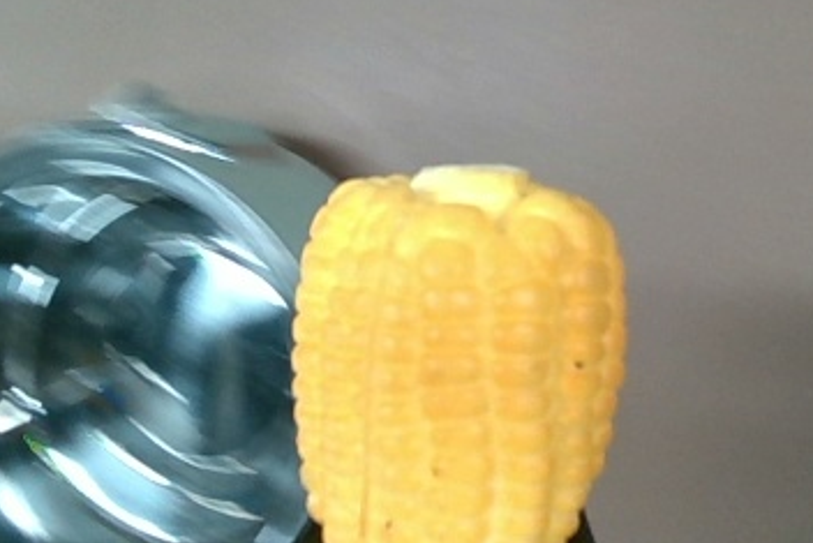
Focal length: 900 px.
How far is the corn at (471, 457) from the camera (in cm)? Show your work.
True size ≈ 4.1 cm
Edges: (303, 457), (603, 457)
Size in the image = 603 - 303 = 300 px
Distance from the camera = focal length × true size / size in the image = 900 × 4.1 / 300 = 12.3 cm
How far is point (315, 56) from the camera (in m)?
0.503
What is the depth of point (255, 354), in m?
0.483
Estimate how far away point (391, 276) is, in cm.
11.4
